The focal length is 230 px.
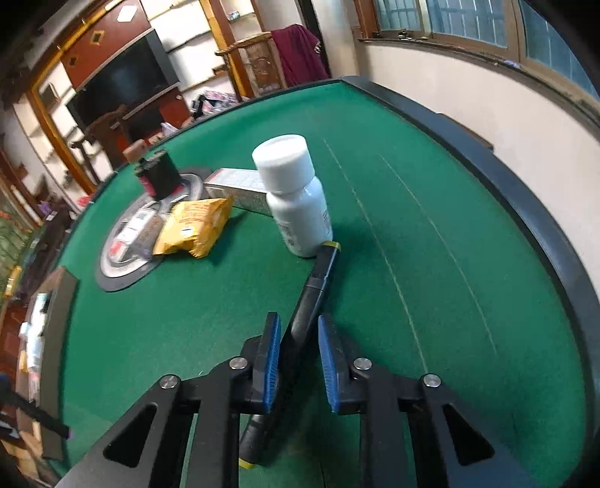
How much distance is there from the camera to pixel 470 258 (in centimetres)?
13.6

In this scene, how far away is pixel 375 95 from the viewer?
13.80 inches

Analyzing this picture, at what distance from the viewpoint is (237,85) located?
1.58 meters

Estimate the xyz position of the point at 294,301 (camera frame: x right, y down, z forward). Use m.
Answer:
(-0.001, 0.029, 0.156)

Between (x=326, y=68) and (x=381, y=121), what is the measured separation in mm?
1592

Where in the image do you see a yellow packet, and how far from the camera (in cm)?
(195, 225), 19.2 cm

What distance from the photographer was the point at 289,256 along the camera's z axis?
18.0cm

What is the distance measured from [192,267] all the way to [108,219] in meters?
0.34

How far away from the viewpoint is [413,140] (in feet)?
0.79

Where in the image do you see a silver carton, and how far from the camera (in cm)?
(236, 188), 20.8 cm

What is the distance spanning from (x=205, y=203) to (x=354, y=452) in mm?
230

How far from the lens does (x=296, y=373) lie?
0.401 feet

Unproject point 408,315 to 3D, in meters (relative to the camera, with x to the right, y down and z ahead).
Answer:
(0.070, 0.035, 0.129)

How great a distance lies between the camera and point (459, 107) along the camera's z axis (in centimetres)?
72.5

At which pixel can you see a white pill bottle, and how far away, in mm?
(296, 195), 137 mm

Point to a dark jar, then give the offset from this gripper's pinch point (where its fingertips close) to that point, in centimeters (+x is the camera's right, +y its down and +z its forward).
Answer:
[158,176], offset (-20.2, -15.6, 14.7)

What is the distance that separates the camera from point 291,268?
0.567ft

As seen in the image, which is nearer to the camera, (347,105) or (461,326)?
(461,326)

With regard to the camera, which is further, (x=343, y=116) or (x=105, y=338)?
(x=343, y=116)

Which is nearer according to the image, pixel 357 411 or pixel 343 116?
pixel 357 411

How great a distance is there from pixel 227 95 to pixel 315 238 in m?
1.91
